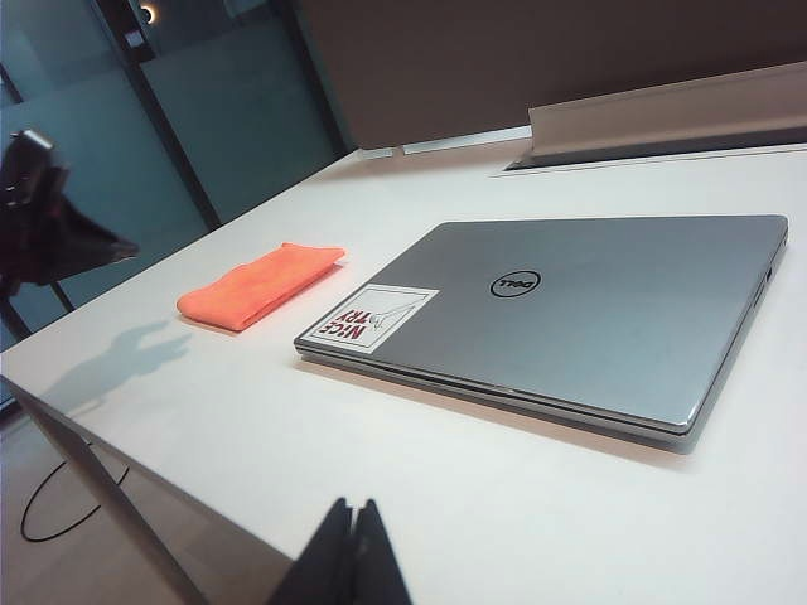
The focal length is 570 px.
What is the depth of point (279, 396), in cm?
45.8
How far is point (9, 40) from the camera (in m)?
2.390
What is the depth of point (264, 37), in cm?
333.0
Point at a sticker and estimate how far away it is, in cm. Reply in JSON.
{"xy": [366, 320], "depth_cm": 47.9}
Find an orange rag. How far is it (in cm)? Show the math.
Position in the image: (259, 286)
Edge pixels: (197, 321), (335, 247)
Apparent size = √((335 - 197)² + (321 - 247)²) = 157 px
True size ≈ 17.6 cm
Depth = focal length × true size / apparent size = 570 × 17.6 / 157 = 63.9 cm
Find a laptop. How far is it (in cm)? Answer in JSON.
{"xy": [598, 324], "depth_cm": 36.8}
